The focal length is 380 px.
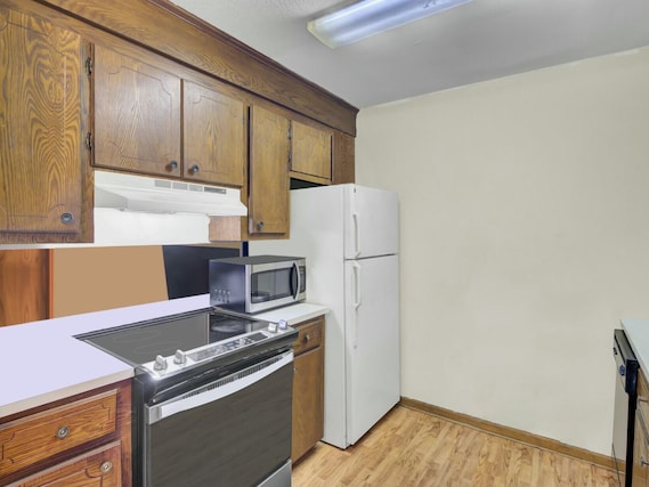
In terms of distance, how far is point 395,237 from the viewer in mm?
2769

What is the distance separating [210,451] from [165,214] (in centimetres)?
104

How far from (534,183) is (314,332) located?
1659 mm

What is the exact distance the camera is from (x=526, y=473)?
211 centimetres

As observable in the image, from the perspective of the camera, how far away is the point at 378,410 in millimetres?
2593

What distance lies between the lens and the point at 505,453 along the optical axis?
90.9 inches

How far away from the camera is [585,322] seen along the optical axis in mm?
2206

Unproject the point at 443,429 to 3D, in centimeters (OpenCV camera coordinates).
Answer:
(82, 128, 259)

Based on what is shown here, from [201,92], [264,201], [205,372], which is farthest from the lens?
[264,201]

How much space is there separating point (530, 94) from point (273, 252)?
1961 millimetres

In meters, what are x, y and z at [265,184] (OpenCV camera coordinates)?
(-0.36, -0.36, 2.28)

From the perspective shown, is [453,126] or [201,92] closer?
[201,92]

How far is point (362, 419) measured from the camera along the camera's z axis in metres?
2.41

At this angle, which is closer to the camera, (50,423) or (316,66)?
(50,423)

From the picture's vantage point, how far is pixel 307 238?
2475mm

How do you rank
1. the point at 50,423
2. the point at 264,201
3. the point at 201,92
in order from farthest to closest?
the point at 264,201, the point at 201,92, the point at 50,423

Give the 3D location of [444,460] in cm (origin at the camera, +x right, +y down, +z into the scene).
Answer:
(72, 130, 224)

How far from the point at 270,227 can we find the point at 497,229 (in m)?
1.49

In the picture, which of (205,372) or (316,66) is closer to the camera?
(205,372)

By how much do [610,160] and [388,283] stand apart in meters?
1.51

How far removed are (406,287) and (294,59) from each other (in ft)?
5.74

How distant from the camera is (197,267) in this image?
256 centimetres

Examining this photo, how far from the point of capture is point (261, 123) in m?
2.23
